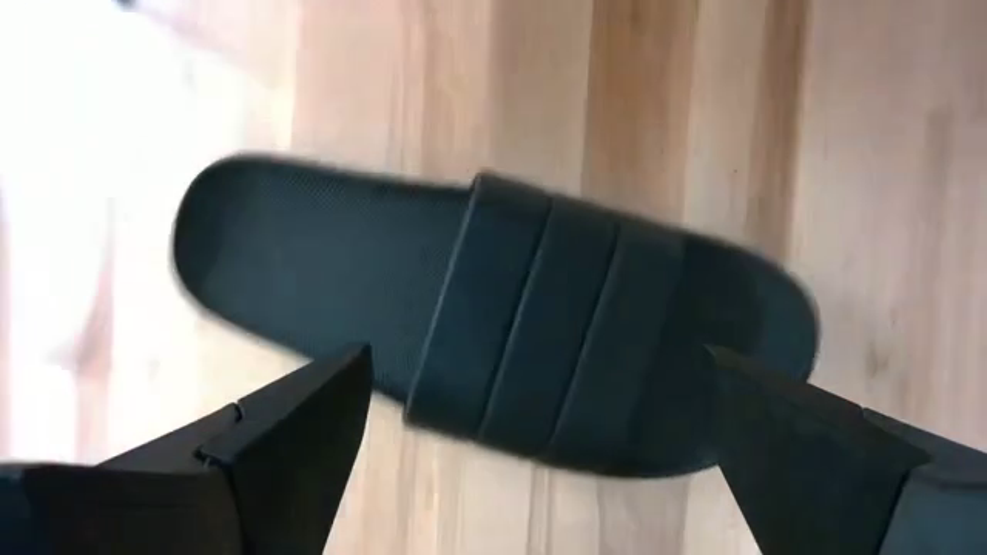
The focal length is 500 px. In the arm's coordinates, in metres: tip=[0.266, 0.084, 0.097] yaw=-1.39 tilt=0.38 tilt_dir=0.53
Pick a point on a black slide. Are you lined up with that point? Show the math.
Black slide: at (535, 306)
Spot straight below the gripper: (553, 334)
Offset right in the picture ≈ -0.006 m
Offset up in the picture ≈ 0.010 m
Picture right, in the arm's axes = (cos(yaw), sin(yaw)) = (cos(-1.39), sin(-1.39)) = (0.180, -0.984)
Picture up, in the arm's axes = (-sin(yaw), cos(yaw)) = (0.984, 0.180)
Move = offset right × picture right + offset up × picture up = -0.006 × (0.180, -0.984) + 0.010 × (0.984, 0.180) = (0.009, 0.008) m
Goal = tip + move = (0.266, 0.084) + (0.009, 0.008) = (0.275, 0.092) m
Length of the move = √(0.009² + 0.008²) = 0.012 m
Lined up (within 0.02 m)? 0.012 < 0.02, so yes
